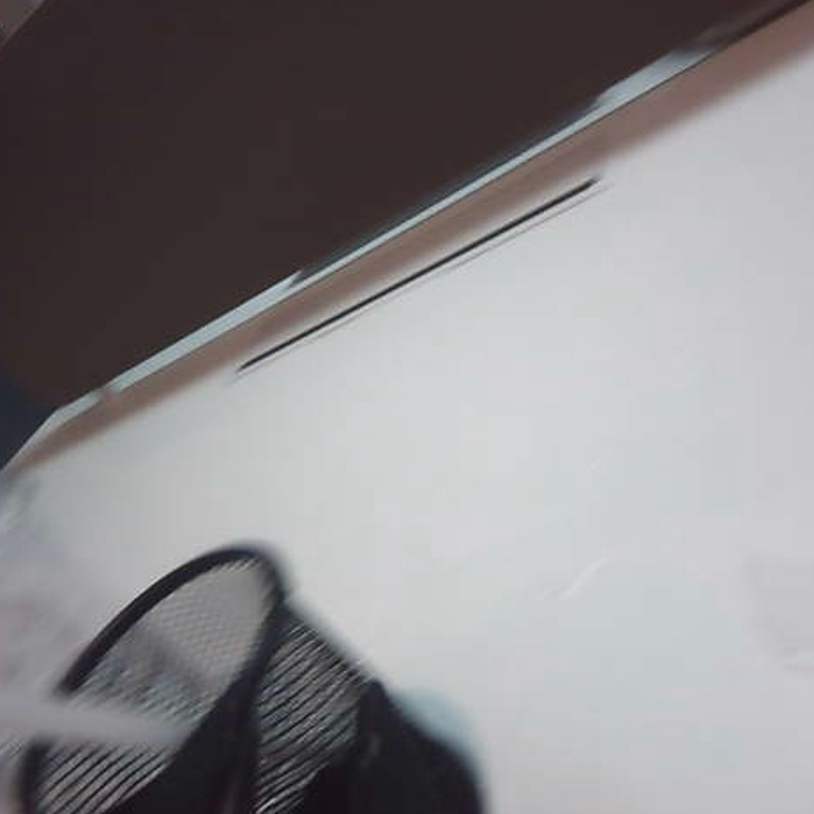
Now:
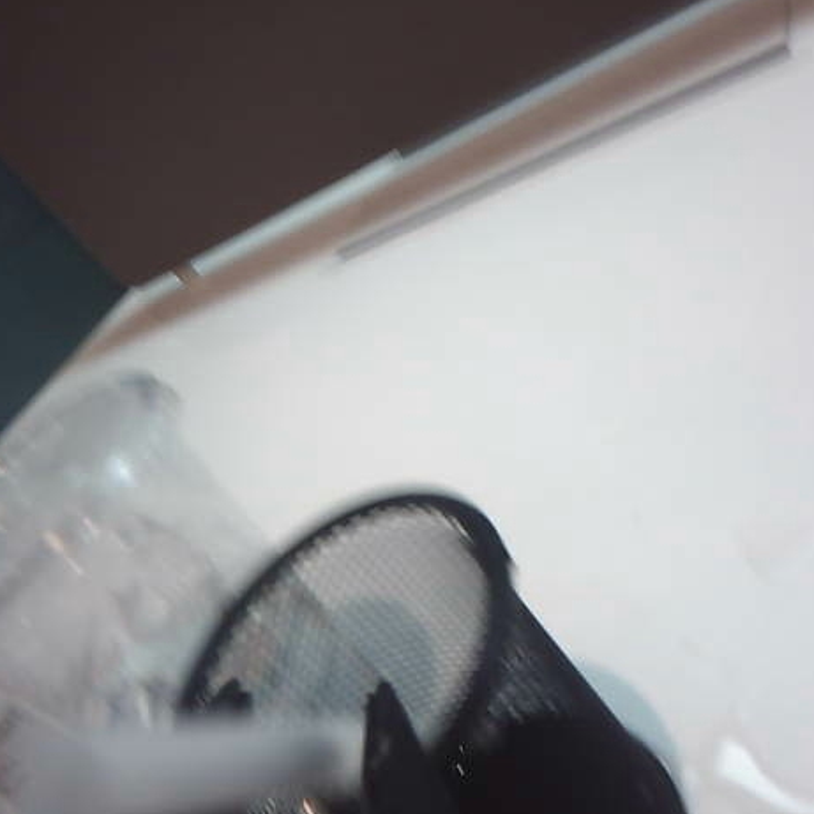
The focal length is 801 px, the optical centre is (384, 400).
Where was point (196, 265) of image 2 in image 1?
[115, 383]
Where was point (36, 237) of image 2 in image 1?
out of view
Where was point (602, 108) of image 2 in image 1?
[461, 233]
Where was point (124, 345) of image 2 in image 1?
[39, 463]
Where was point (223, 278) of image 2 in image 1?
[137, 393]
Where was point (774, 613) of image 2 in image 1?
[548, 636]
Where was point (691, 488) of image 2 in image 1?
[499, 544]
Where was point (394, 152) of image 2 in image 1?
[296, 274]
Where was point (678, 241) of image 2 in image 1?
[508, 342]
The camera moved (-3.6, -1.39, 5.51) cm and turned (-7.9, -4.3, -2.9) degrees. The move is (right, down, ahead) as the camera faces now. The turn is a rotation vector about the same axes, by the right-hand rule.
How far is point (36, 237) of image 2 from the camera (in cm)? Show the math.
In image 1: out of view, so can't triangulate
Depth ≈ 329.8 cm
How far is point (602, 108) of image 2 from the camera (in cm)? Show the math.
In image 1: (461, 233)
Lens distortion: small
Corrected for the turn = (461, 233) rotated by (7.9, 4.3, 2.9) degrees = (538, 117)
Shift in x = 538 - 602 = -64 px
Pixels from centre = 538 - 384 = 154 px
Depth = (focal length × move right - pixels from centre × move ahead) / shift = (801 × (-3.6) - 154 × 5.51) / (-64) = (-2883.6 - 848.54) / (-64) = -3732.14 / (-64) = 58.3 cm
